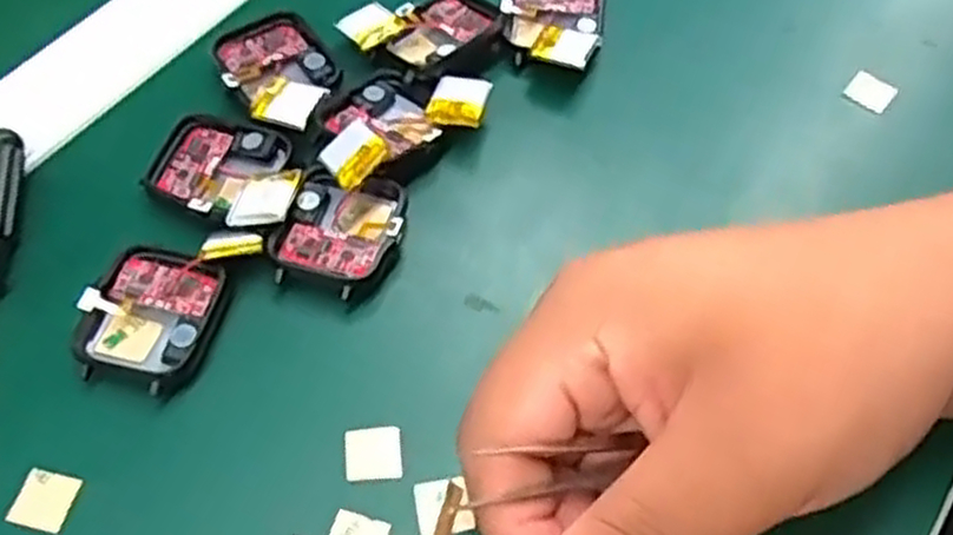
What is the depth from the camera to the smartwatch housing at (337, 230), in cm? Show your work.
Edges: (268, 237), (402, 237)
Physical size across the line of sight ≈ 4.3 cm
Apparent size = 402 - 268 = 134 px
Focal length ≈ 920 px
Depth = focal length · physical size / apparent size = 920 · 4.3 / 134 = 29.5 cm
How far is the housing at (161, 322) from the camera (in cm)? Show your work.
Edges: (76, 303), (215, 335)
Physical size across the line of sight ≈ 4.3 cm
Apparent size = √((215 - 76)² + (335 - 303)²) = 143 px
Depth = focal length · physical size / apparent size = 920 · 4.3 / 143 = 27.7 cm
